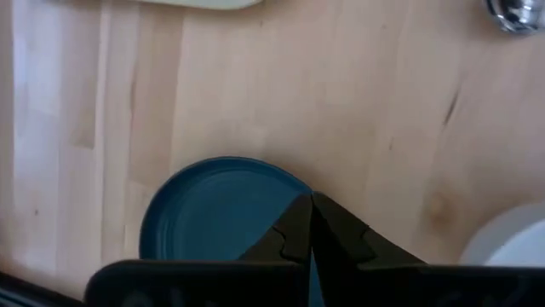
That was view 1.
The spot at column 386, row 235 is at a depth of 0.22 m.
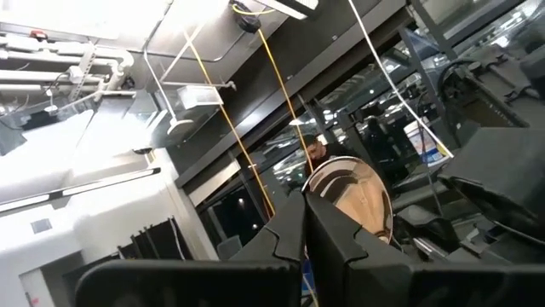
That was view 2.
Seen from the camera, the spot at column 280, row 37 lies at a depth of 3.44 m.
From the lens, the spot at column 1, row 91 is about 2.12 m away.
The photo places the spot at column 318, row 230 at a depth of 0.08 m.
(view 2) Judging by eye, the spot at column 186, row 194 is 4.71 m from the camera.
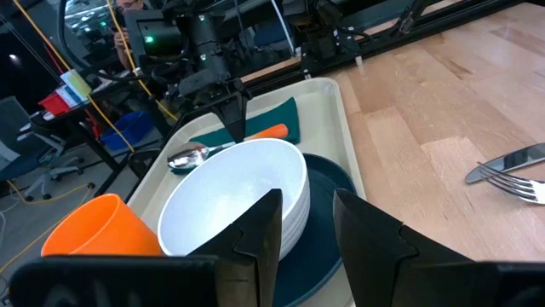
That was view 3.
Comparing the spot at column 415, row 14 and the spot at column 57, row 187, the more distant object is the spot at column 57, row 187.
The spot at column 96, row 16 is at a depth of 3.19 m.
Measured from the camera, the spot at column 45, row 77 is 3.29 m away.
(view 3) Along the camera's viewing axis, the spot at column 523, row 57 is 0.37 m out.
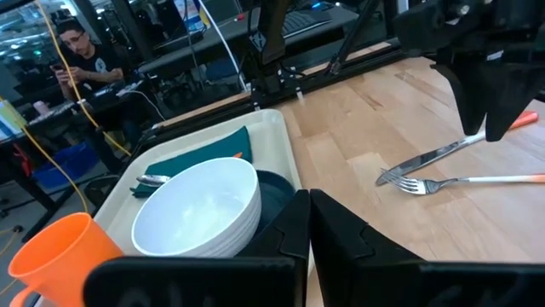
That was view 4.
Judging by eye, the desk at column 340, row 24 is 0.92 m from the camera.
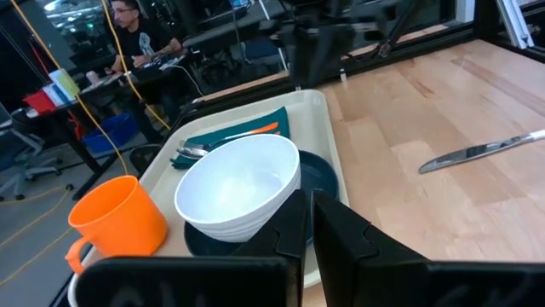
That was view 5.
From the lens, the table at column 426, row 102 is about 0.45 m away.
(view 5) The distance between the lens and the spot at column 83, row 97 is 1.94 m.
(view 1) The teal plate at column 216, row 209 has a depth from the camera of 0.24 m.
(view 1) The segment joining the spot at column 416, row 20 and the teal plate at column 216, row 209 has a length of 0.22 m.
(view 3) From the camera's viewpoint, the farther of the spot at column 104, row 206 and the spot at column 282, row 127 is the spot at column 282, row 127.
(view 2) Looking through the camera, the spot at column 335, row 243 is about 0.07 m away.
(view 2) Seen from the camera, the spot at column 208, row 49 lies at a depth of 3.17 m.
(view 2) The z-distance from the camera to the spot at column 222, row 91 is 3.93 m.
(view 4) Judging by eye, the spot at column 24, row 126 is 1.81 m from the camera.
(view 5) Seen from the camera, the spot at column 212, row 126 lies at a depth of 0.63 m.
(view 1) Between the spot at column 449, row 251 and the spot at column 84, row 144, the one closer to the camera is the spot at column 449, row 251.
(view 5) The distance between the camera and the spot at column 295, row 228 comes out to 0.07 m.
